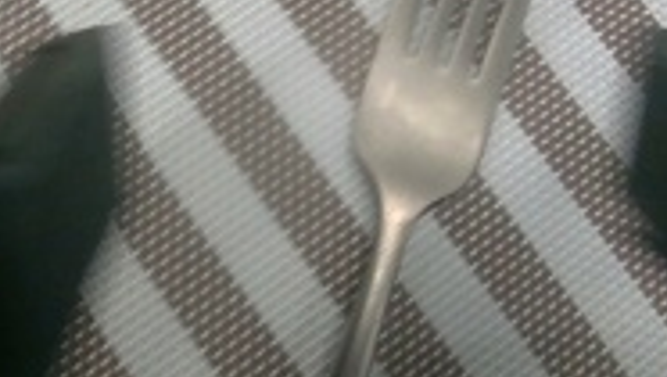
How far is the point at (625, 324) from me, looking through this camera? Measure in cm.
approximately 13.7 centimeters

Any idea how far the fork located at (410, 156) is from the point at (575, 30)? Measure in cm.
approximately 4.0 centimeters

If I'm looking through this camera, how far away is the fork located at (410, 156)? Measure in cm.
approximately 13.3 centimeters

